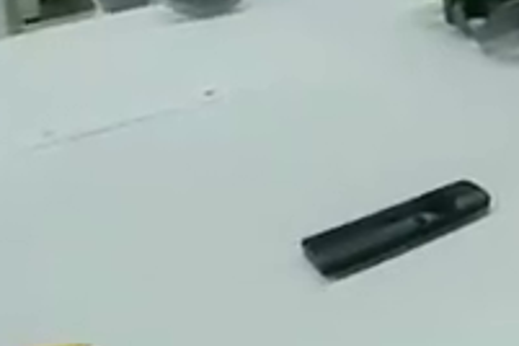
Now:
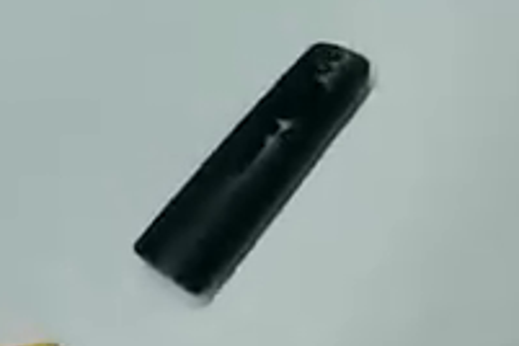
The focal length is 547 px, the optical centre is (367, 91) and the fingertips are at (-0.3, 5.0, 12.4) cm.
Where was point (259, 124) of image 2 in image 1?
[408, 209]
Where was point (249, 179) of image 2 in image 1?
[390, 232]
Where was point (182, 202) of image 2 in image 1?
[344, 229]
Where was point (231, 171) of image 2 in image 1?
[380, 224]
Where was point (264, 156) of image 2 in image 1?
[404, 224]
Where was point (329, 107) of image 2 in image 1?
[456, 215]
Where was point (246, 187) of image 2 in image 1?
[387, 235]
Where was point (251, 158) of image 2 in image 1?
[395, 222]
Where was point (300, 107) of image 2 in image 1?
[438, 210]
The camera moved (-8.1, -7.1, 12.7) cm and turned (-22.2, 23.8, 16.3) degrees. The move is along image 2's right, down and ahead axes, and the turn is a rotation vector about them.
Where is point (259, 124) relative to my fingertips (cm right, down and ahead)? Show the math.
Same point in image 1: (408, 209)
Lens distortion: small
Corrected for the turn = (408, 209) rotated by (22.2, -23.8, -16.3) degrees = (176, 12)
Parallax in y = 12 - 124 = -112 px
Pixels from centre = 12 - 91 = -79 px
Depth = (focal length * move down - pixels from centre * move ahead) / parallax = (547 * (-7.1) - (-79) * 12.7) / (-112) = (-3883.7 - (-1003.3)) / (-112) = -2880.4 / (-112) = 25.7 cm
Right of the camera = (x - centre x) * depth / focal length = (259 - 367) * 25.7 / 547 = -5.1 cm
Down from the camera = (y - centre y) * depth / focal length = (124 - 91) * 25.7 / 547 = 1.6 cm
From the fingertips = (right, down, depth) - fingertips = (-5.1, 1.6, 25.7) - (-0.3, 5.0, 12.4) = (-4.8, -3.4, 13.3) cm
Would closing now pinch that exact spot? no
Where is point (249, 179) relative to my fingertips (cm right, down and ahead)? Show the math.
Same point in image 1: (390, 232)
Lens distortion: small
Corrected for the turn = (390, 232) rotated by (22.2, -23.8, -16.3) degrees = (165, 40)
Parallax in y = 40 - 179 = -139 px
Pixels from centre = 40 - 91 = -51 px
Depth = (focal length * move down - pixels from centre * move ahead) / parallax = (547 * (-7.1) - (-51) * 12.7) / (-139) = (-3883.7 - (-647.7)) / (-139) = -3236 / (-139) = 23.3 cm
Right of the camera = (x - centre x) * depth / focal length = (249 - 367) * 23.3 / 547 = -5.0 cm
Down from the camera = (y - centre y) * depth / focal length = (179 - 91) * 23.3 / 547 = 3.7 cm
From the fingertips = (right, down, depth) - fingertips = (-5.0, 3.7, 23.3) - (-0.3, 5.0, 12.4) = (-4.7, -1.3, 10.9) cm
Would closing now pinch that exact spot? no
